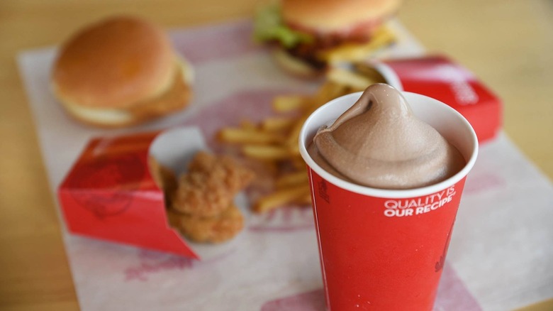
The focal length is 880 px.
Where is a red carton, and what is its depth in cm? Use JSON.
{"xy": [127, 189], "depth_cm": 54.3}
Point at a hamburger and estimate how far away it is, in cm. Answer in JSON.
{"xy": [120, 73], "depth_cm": 66.2}
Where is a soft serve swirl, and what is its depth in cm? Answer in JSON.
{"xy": [384, 145], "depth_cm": 43.6}
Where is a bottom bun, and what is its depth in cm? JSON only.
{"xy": [139, 108], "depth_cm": 66.8}
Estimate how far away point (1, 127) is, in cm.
67.9
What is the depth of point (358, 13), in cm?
71.0
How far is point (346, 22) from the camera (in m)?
0.712
